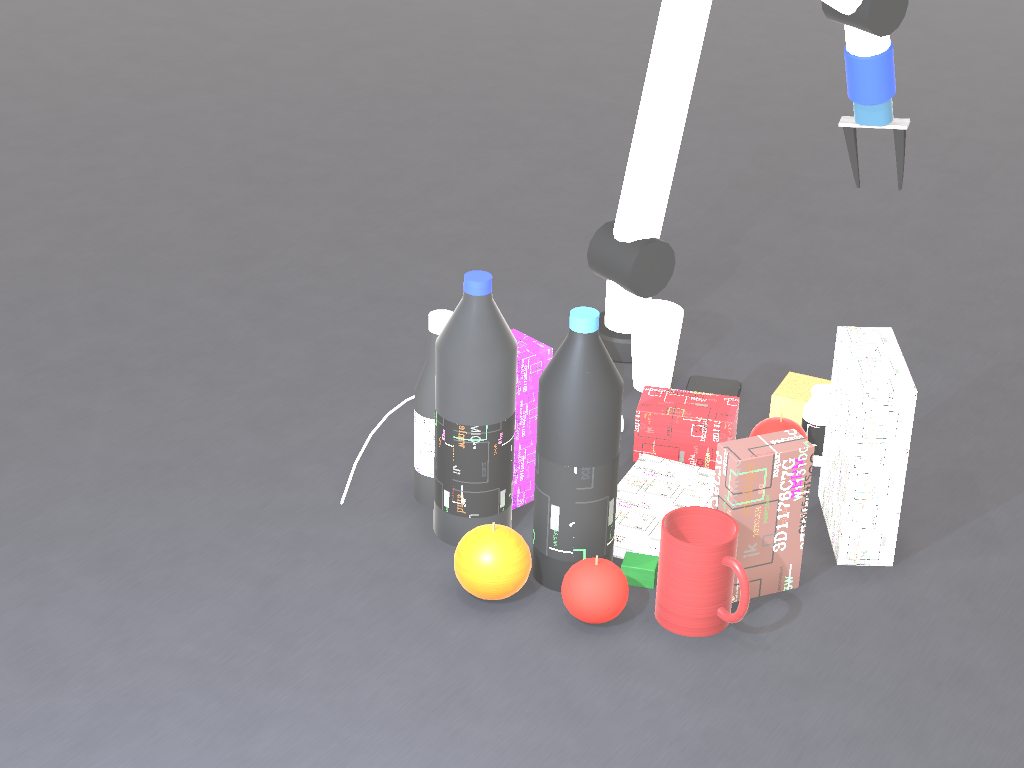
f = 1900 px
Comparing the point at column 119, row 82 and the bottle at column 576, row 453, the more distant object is the point at column 119, row 82.
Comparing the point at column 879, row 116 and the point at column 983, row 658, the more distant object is the point at column 879, row 116.
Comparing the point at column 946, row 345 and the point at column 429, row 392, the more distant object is the point at column 946, row 345.
